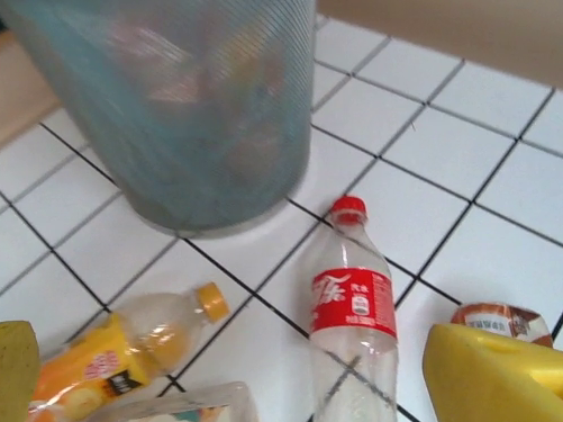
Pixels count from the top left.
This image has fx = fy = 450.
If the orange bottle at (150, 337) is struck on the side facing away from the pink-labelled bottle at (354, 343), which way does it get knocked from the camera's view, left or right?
right

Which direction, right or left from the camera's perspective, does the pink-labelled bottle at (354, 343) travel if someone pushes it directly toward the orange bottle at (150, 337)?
left

